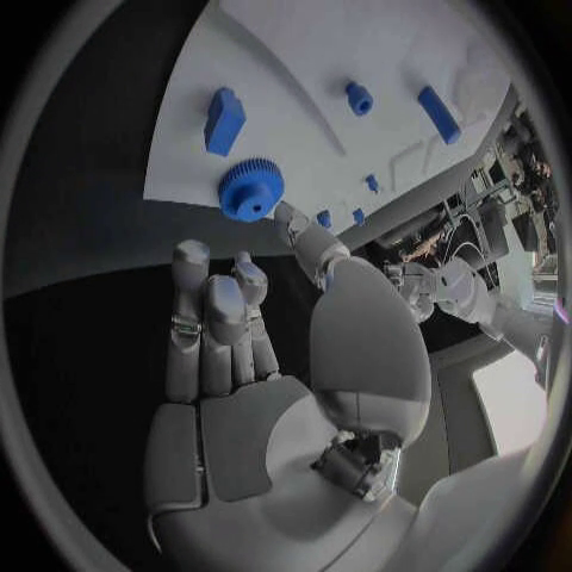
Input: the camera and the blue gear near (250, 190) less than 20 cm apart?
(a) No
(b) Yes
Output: b
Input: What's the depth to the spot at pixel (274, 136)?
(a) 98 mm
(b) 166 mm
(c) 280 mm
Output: a
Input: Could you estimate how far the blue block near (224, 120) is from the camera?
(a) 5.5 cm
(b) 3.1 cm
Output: a
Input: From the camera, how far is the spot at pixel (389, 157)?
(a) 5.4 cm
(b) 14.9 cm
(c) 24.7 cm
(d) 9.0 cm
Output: b
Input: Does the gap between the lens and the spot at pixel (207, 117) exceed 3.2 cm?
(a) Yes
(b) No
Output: a
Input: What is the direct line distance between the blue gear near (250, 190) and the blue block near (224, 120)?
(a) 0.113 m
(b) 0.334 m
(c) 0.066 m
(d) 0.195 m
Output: c
